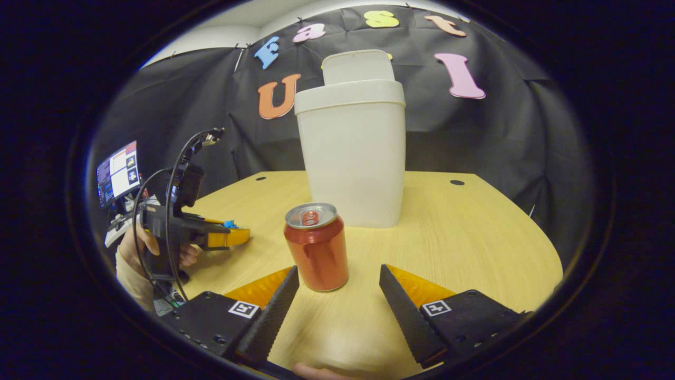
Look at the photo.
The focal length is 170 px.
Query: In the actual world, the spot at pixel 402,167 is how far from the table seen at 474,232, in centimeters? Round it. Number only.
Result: 21
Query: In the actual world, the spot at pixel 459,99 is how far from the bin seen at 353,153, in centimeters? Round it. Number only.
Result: 60
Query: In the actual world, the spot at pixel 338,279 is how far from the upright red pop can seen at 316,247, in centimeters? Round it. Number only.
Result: 7
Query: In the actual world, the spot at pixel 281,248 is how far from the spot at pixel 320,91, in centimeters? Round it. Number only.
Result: 32
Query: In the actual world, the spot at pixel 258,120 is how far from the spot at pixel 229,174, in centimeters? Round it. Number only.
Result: 47
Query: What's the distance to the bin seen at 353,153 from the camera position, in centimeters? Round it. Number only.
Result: 27
